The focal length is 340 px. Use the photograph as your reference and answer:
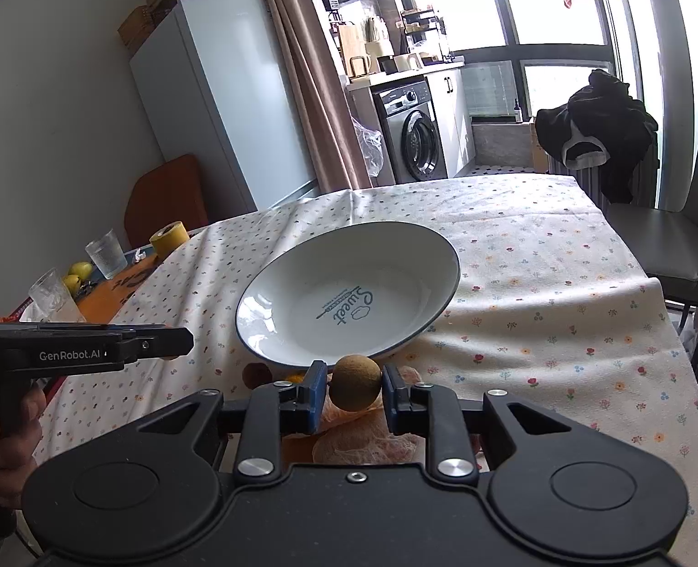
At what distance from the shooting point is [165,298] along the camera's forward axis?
46.5 centimetres

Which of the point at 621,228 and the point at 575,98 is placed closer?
the point at 621,228

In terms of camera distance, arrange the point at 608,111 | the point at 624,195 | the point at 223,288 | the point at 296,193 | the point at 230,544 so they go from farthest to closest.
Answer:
the point at 296,193 → the point at 624,195 → the point at 608,111 → the point at 223,288 → the point at 230,544

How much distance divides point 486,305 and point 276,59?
1238 mm

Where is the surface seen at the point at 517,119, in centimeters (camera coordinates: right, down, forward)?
(132.5, -130.4, 223.2)

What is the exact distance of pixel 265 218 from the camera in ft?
2.016

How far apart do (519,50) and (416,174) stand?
146.5 centimetres

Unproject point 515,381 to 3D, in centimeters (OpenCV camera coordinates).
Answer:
(11.3, 6.6, 20.4)

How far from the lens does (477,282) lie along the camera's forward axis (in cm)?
30.1

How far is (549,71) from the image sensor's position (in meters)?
1.889

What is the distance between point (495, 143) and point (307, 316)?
271.7 cm

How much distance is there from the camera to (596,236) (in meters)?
0.299

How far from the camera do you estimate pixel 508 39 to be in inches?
74.14

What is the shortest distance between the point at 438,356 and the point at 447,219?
0.739 feet

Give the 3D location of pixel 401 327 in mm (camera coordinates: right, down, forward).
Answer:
(43, 35, 273)

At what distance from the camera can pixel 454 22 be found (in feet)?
6.789

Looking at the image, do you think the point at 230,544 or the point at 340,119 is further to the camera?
the point at 340,119

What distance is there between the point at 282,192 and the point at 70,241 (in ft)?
2.961

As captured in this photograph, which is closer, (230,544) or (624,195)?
(230,544)

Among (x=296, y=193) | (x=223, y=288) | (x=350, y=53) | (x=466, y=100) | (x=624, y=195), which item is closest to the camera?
(x=223, y=288)

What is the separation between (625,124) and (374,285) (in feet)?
3.415

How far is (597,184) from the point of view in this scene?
914 mm

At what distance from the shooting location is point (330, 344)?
11.14 inches
